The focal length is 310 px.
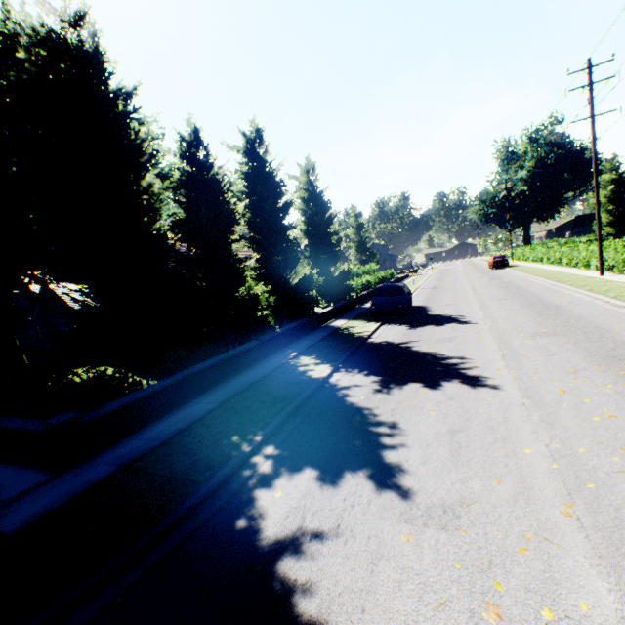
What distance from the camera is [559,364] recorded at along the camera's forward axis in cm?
705

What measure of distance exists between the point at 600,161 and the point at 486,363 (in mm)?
76232

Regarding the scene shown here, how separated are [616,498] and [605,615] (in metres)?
1.48

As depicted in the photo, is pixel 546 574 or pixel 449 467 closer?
pixel 546 574

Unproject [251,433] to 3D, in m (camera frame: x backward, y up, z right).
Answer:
(-5.99, -2.31, -1.17)

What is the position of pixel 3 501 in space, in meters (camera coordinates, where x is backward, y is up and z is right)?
(-5.06, -3.06, -5.00)

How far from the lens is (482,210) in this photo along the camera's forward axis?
219 feet

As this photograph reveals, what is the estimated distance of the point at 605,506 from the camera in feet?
10.7

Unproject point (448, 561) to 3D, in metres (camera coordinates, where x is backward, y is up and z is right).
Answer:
(-2.97, -2.36, 1.29)

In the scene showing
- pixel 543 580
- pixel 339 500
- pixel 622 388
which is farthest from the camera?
pixel 622 388

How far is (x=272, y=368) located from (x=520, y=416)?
694 centimetres

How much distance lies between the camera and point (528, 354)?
7.96 meters

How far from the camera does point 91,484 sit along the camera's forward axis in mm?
5125

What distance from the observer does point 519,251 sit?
46.4m

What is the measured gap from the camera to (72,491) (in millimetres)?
5012

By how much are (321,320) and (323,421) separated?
11.3 metres

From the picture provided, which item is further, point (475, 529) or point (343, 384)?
point (343, 384)

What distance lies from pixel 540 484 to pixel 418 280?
3819cm

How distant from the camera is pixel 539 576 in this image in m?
2.69

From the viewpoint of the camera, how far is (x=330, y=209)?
877 inches

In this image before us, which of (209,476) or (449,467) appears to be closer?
(449,467)

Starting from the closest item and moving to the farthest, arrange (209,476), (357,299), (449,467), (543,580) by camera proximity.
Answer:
1. (543,580)
2. (449,467)
3. (209,476)
4. (357,299)

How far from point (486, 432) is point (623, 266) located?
1972 centimetres
